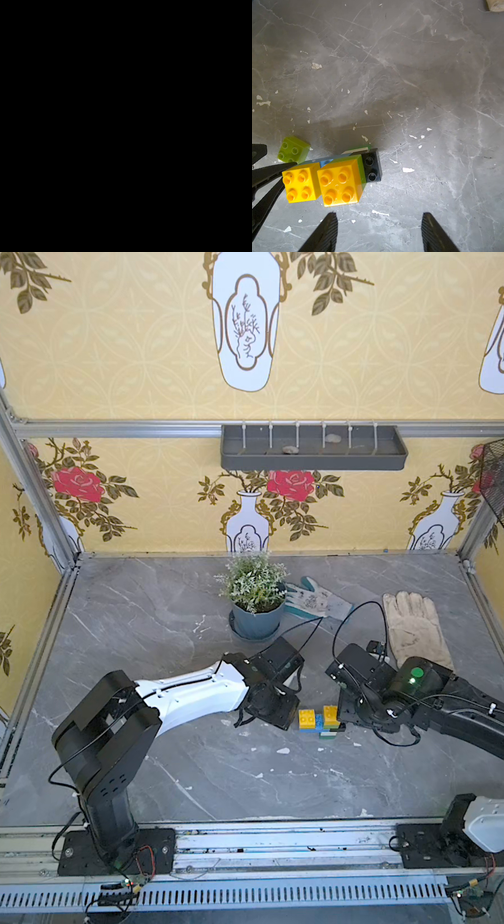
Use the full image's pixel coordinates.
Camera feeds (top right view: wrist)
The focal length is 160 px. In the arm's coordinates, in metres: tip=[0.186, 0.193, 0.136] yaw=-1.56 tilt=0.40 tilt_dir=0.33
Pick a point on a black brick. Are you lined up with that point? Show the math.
Black brick: at (373, 167)
Going straight down, the gripper lands at: (389, 160)
Error right in the picture ~ -0.016 m
Error up in the picture ~ 0.005 m (measured in the arm's xy plane; from this camera angle, the point appears below the landing spot)
Picture right, in the arm's axes = (cos(yaw), sin(yaw)) = (cos(-1.56), sin(-1.56)) = (0.011, -1.000)
Picture up, in the arm's axes = (-sin(yaw), cos(yaw)) = (1.000, 0.011)
Move = error right * picture right + error up * picture up = -0.016 * (0.011, -1.000) + 0.005 * (1.000, 0.011) = (0.005, 0.016) m
Target = tip + move = (0.186, 0.193) + (0.005, 0.016) = (0.191, 0.209) m
Length of the move = sqrt(0.005**2 + 0.016**2) = 0.017 m
Lined up (within 0.02 m)? 0.017 < 0.02, so yes
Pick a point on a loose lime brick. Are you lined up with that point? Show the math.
Loose lime brick: at (293, 150)
Going straight down, the gripper lands at: (389, 160)
Error right in the picture ~ -0.134 m
Error up in the picture ~ 0.014 m
Picture right, in the arm's axes = (cos(yaw), sin(yaw)) = (cos(-1.56), sin(-1.56)) = (0.011, -1.000)
Picture up, in the arm's axes = (-sin(yaw), cos(yaw)) = (1.000, 0.011)
Move = error right * picture right + error up * picture up = -0.134 * (0.011, -1.000) + 0.014 * (1.000, 0.011) = (0.013, 0.134) m
Target = tip + move = (0.186, 0.193) + (0.013, 0.134) = (0.199, 0.327) m
Length of the move = sqrt(0.013**2 + 0.134**2) = 0.135 m
Lined up (within 0.02 m)? 0.135 >= 0.02, so no
